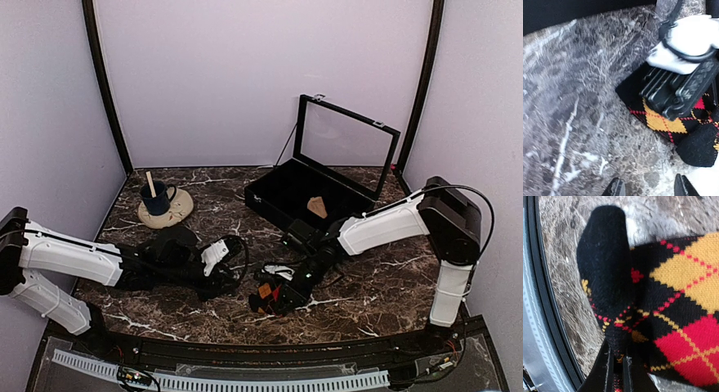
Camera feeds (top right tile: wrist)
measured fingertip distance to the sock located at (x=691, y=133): 9.5 cm
